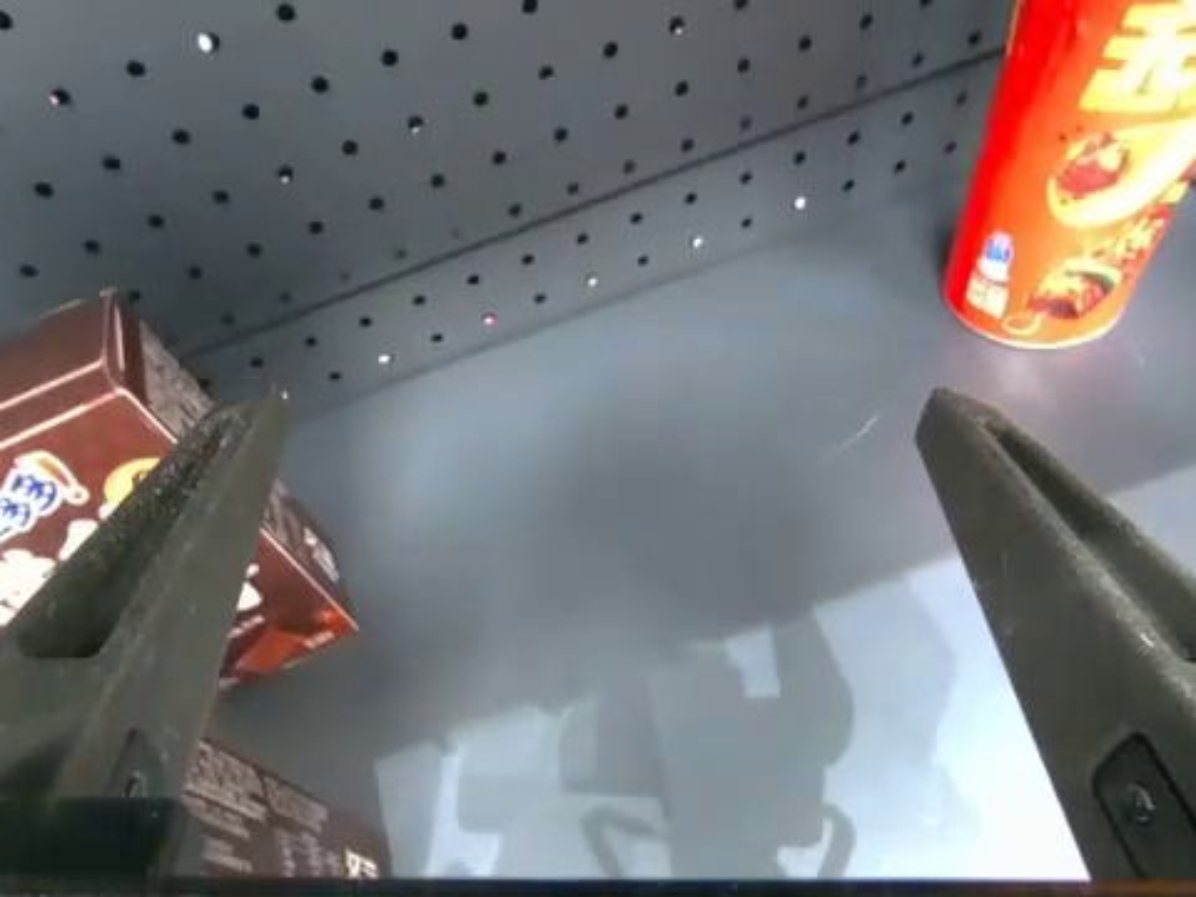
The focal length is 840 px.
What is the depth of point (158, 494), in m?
0.097
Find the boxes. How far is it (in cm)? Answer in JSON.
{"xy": [16, 499], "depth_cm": 20.1}
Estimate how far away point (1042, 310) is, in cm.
30.9
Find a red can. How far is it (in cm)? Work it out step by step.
Position in the image: (1070, 165)
Endpoints: (994, 95), (1182, 194)
Apparent size = sqrt((1182 - 994)^2 + (194 - 95)^2) = 212 px
Actual size: about 6.5 cm
Distance from the camera = focal length * actual size / apparent size = 840 * 6.5 / 212 = 25.8 cm
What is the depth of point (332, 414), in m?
0.376
